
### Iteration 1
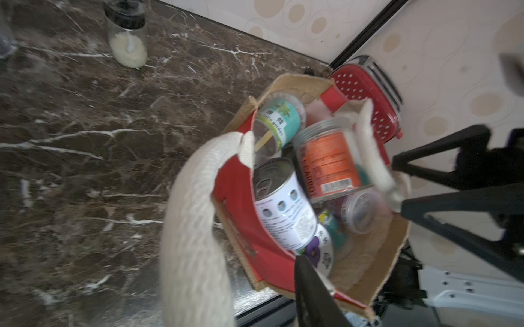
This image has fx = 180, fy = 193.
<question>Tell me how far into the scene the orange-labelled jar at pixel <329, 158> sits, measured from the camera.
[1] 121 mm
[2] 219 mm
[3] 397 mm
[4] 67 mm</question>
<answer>[2]</answer>

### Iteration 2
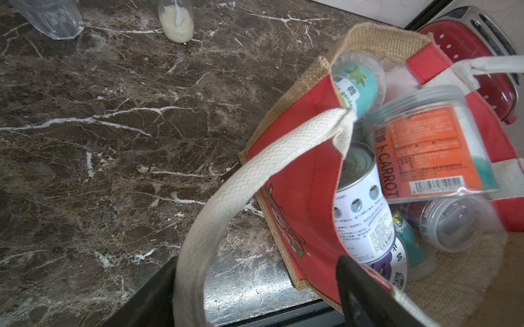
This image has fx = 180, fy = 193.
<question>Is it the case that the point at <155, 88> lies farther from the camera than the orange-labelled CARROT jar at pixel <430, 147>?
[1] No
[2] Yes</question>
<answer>[2]</answer>
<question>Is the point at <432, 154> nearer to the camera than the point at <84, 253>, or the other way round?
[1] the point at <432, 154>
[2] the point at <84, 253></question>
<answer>[1]</answer>
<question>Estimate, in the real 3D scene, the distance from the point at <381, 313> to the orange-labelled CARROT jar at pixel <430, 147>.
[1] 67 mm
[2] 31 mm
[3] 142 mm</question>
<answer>[3]</answer>
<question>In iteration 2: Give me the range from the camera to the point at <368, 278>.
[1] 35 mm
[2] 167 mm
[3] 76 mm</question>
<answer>[3]</answer>
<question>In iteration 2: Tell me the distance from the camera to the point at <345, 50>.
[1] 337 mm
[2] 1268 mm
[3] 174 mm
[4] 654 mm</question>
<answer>[3]</answer>

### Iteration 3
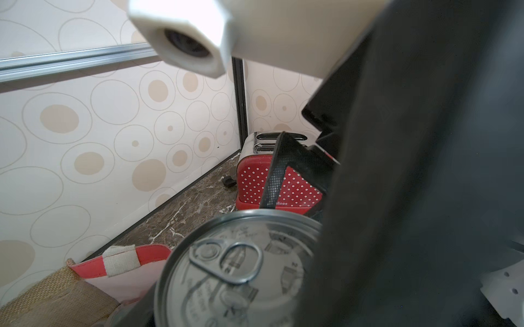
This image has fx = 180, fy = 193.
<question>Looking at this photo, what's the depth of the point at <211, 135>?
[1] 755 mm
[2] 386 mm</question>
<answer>[1]</answer>
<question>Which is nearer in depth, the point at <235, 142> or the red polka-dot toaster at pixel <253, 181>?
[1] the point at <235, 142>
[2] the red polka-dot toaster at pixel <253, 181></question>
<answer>[2]</answer>
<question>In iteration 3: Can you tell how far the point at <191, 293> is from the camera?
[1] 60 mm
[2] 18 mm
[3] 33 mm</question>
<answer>[1]</answer>
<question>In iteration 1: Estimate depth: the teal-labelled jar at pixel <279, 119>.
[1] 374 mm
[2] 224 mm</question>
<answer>[2]</answer>

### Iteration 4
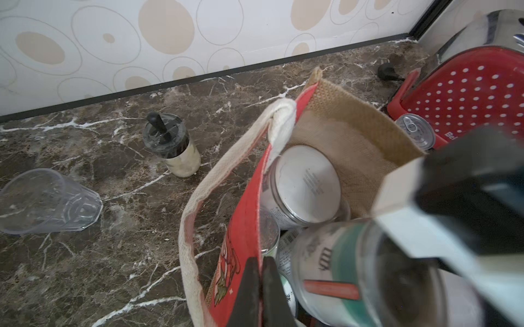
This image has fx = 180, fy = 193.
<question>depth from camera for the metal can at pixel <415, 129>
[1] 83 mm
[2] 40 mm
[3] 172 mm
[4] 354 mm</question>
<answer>[4]</answer>
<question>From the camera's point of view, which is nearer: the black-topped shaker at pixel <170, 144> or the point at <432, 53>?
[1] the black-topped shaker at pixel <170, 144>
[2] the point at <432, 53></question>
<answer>[1]</answer>
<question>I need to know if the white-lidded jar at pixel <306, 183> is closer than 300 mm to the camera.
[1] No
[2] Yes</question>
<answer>[2]</answer>
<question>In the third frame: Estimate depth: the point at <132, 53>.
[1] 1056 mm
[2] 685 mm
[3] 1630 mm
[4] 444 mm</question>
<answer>[4]</answer>
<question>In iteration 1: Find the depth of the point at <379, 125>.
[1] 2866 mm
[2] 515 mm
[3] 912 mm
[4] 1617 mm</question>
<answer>[2]</answer>

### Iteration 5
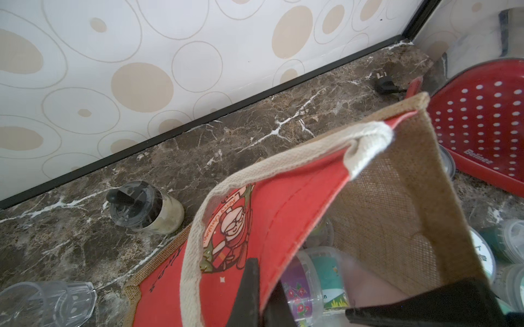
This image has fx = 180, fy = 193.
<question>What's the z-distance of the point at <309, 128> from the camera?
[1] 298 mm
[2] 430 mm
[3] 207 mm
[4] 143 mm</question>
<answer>[2]</answer>

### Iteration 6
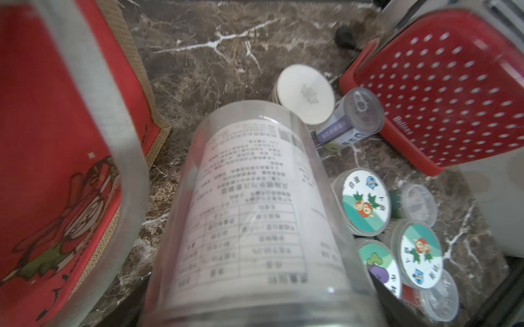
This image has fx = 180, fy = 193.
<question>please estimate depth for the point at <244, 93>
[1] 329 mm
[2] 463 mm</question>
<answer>[1]</answer>
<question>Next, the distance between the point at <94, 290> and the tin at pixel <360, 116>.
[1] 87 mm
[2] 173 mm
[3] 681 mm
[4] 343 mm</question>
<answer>[4]</answer>
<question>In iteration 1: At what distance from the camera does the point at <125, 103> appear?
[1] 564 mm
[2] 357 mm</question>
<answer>[2]</answer>
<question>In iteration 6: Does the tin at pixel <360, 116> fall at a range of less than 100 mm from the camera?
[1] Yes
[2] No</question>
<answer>[2]</answer>
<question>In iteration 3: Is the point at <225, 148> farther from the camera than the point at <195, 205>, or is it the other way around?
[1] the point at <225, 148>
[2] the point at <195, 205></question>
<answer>[1]</answer>
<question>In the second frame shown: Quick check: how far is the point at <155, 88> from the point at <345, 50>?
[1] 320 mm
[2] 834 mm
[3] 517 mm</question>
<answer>[1]</answer>
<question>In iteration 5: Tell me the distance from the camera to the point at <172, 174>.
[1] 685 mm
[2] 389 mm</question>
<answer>[2]</answer>
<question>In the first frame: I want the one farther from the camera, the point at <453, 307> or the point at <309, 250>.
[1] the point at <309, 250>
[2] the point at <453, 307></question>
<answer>[2]</answer>
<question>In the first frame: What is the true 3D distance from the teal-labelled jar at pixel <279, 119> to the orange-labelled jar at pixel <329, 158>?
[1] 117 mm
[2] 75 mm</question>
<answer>[2]</answer>
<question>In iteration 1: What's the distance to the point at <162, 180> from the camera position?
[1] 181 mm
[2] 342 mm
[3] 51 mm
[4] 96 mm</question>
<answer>[2]</answer>
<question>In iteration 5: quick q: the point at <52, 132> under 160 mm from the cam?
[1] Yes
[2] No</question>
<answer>[2]</answer>
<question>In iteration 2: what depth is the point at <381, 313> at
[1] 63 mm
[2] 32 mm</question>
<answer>[1]</answer>
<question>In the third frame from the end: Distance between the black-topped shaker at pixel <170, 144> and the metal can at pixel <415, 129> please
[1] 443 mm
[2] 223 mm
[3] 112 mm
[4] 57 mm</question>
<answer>[1]</answer>
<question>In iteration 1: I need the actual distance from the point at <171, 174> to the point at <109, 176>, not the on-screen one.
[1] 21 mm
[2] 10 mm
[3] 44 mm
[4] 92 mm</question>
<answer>[4]</answer>
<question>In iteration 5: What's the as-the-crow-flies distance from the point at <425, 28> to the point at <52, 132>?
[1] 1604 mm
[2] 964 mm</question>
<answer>[2]</answer>
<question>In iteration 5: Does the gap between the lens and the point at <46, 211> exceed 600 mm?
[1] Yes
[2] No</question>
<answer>[2]</answer>
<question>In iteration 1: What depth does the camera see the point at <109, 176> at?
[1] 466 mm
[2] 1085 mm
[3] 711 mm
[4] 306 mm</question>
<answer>[4]</answer>
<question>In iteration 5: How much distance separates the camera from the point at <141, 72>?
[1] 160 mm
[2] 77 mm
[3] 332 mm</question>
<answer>[3]</answer>
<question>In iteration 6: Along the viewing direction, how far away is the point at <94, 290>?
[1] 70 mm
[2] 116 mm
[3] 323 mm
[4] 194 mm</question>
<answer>[2]</answer>
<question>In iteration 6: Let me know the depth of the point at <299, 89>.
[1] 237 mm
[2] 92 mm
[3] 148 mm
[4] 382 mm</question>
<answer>[1]</answer>
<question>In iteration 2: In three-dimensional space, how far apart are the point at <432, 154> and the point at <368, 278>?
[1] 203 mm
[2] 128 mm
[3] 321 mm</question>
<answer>[2]</answer>
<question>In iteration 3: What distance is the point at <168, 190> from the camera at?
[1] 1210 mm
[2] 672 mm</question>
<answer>[2]</answer>
